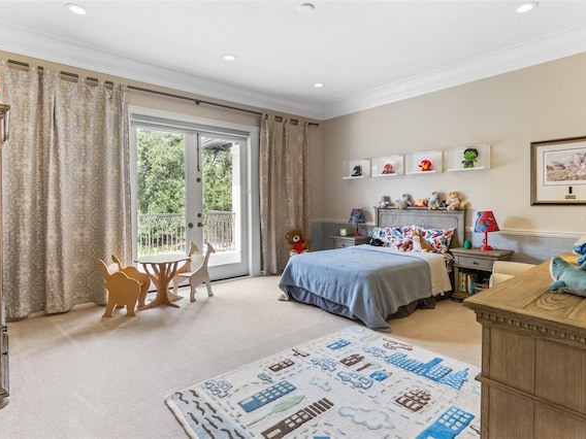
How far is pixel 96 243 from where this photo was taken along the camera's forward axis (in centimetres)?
392

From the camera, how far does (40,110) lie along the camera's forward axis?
357 centimetres

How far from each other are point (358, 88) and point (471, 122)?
1676mm

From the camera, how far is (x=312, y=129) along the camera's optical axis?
6.10 metres

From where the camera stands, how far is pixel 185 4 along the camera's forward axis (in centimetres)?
293

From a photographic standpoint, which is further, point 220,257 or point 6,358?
point 220,257

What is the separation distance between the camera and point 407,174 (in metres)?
4.96

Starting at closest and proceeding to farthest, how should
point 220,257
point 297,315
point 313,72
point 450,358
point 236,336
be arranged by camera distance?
point 450,358
point 236,336
point 297,315
point 313,72
point 220,257

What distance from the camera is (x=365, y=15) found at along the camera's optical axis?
10.2 feet

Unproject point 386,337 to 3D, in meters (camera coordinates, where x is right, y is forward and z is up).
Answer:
(0.82, 3.01, -1.03)

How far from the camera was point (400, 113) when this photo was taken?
5001mm

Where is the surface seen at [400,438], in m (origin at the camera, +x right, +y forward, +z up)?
(0.54, 1.73, -1.10)

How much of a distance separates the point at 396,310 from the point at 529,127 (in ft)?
8.29

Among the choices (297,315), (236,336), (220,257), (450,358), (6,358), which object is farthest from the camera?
(220,257)

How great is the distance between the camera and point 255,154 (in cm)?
541

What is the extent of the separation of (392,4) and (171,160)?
3224 mm

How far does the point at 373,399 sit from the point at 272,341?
110 centimetres

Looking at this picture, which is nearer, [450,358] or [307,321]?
[450,358]

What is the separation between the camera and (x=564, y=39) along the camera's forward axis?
347 centimetres

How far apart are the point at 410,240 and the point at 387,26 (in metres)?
2.52

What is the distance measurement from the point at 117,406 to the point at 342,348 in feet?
5.31

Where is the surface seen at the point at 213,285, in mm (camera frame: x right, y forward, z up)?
(-1136, 4883, -946)

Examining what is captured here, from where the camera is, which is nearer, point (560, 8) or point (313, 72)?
point (560, 8)
